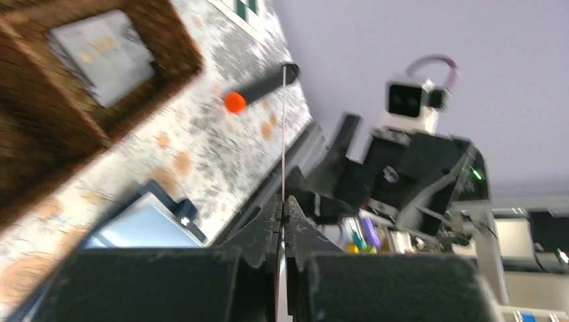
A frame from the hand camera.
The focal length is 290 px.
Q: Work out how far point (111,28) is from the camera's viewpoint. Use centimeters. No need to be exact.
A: 30 centimeters.
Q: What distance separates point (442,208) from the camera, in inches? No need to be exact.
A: 10 inches.
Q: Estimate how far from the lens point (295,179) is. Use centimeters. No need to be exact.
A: 63 centimeters.
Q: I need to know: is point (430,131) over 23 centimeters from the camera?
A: Yes.
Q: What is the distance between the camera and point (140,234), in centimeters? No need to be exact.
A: 28 centimeters.
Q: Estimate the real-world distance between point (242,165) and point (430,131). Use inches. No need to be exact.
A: 11 inches.
